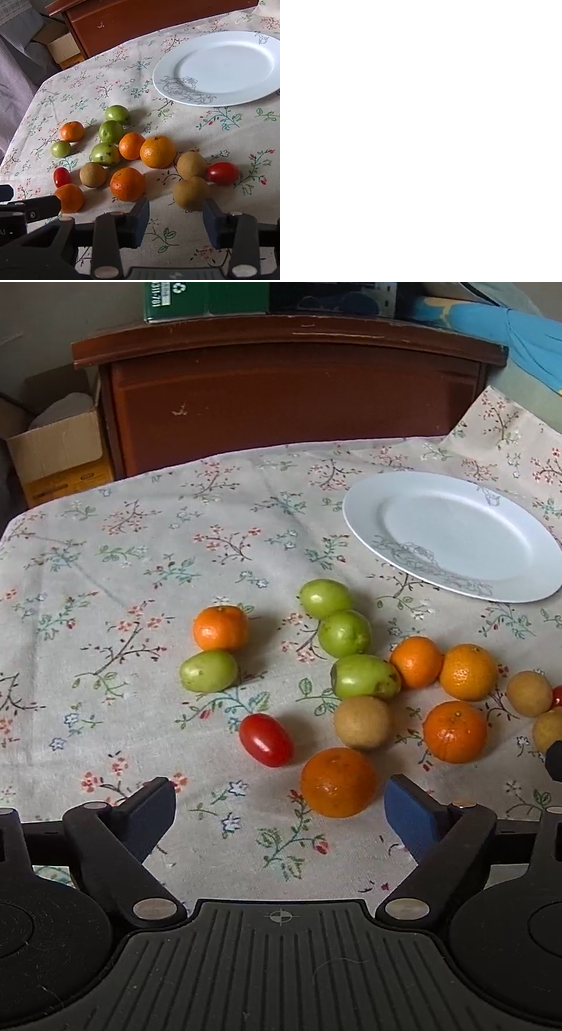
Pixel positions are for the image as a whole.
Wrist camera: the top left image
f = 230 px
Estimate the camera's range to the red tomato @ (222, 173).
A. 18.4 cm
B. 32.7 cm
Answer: A. 18.4 cm
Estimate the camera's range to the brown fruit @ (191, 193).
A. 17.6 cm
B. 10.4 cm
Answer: A. 17.6 cm
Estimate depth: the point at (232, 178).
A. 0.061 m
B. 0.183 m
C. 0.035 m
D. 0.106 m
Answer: B. 0.183 m
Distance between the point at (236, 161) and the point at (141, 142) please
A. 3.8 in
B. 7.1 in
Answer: A. 3.8 in
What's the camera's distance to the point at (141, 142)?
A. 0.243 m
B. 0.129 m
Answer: A. 0.243 m
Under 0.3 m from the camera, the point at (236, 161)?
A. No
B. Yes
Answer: B. Yes
